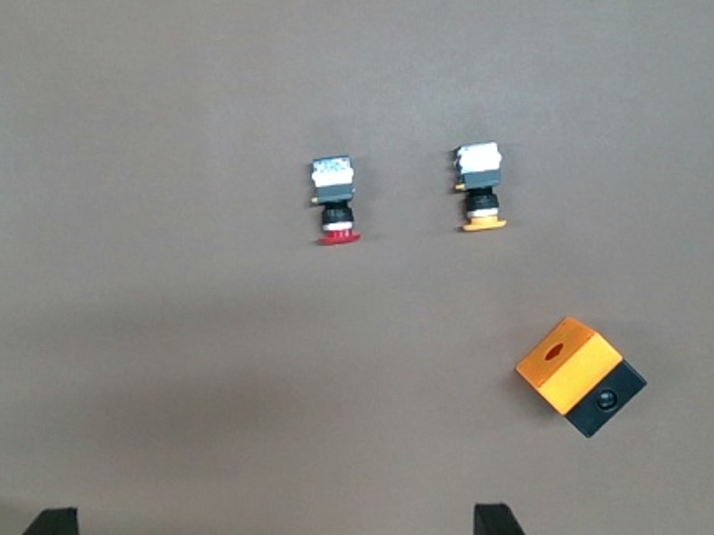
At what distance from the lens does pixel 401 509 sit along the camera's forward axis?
0.67 metres

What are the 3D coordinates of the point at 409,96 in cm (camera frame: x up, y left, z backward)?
(15.7, -4.8, -61.9)

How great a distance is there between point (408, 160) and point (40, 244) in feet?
1.17

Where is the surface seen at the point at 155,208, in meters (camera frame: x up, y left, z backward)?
(0.055, 0.190, -0.623)

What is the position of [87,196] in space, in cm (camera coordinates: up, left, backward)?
(6.7, 25.5, -62.0)

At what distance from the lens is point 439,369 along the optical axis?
2.139 feet

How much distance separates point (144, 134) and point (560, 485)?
0.53m

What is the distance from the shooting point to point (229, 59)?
1.999 ft

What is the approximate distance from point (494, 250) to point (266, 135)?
9.41 inches

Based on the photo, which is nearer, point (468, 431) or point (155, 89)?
point (155, 89)

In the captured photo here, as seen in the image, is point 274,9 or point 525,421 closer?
point 274,9

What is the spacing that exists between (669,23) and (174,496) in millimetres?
648

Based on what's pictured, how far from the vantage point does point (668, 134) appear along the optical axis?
2.072ft

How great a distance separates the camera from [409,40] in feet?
2.01

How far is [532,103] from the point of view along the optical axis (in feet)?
2.05

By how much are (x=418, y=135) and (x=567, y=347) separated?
0.23 m

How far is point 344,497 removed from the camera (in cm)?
66.5

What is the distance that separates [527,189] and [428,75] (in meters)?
0.14

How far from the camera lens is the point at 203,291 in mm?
634

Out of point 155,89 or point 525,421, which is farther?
point 525,421

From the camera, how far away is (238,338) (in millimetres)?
641
